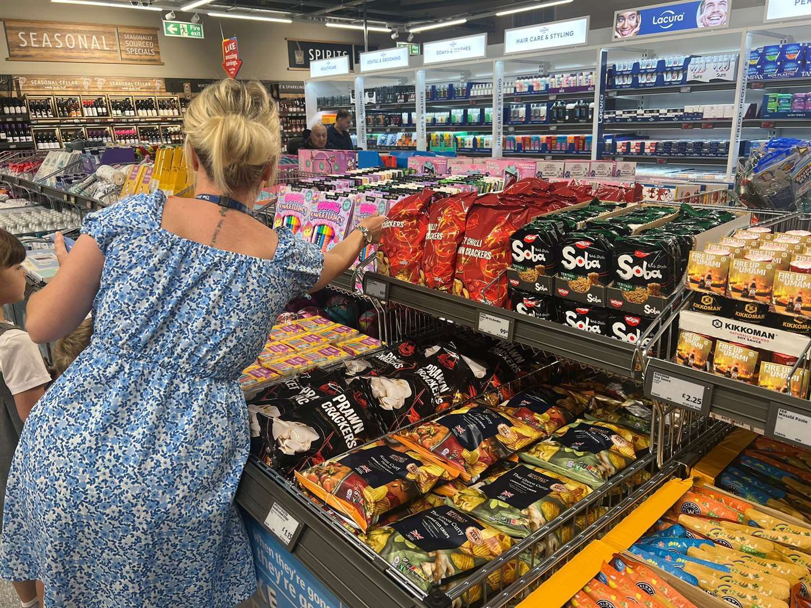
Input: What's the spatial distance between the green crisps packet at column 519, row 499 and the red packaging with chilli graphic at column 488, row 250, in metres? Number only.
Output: 0.50
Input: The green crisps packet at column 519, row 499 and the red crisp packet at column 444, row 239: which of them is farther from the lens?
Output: red crisp packet
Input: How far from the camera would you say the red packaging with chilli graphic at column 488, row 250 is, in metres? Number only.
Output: 1.67
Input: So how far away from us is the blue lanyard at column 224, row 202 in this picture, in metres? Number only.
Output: 1.50
